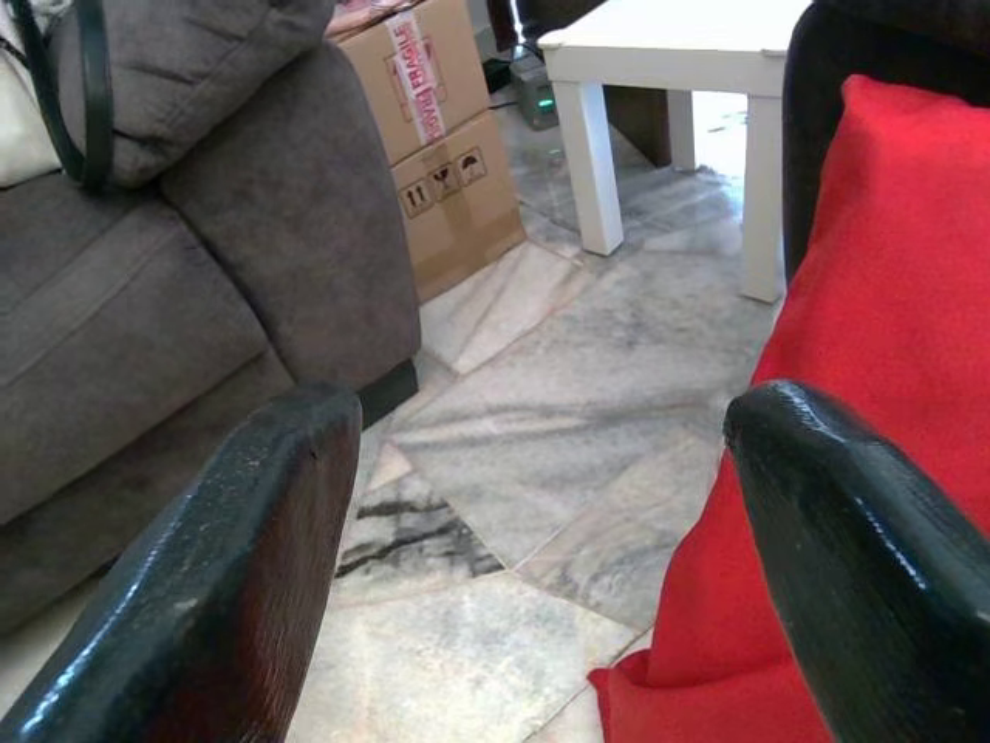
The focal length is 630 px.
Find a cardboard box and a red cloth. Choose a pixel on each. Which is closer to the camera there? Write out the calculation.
Cardboard box: at (455, 186), depth ≈ 98.7 cm
Red cloth: at (885, 318), depth ≈ 30.3 cm
Compare the depths: 30.3 < 98.7
Answer: red cloth
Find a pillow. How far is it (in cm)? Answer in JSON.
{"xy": [187, 58], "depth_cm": 52.2}
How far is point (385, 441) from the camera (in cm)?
86.4
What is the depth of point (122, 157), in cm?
53.9
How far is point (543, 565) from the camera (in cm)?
68.5
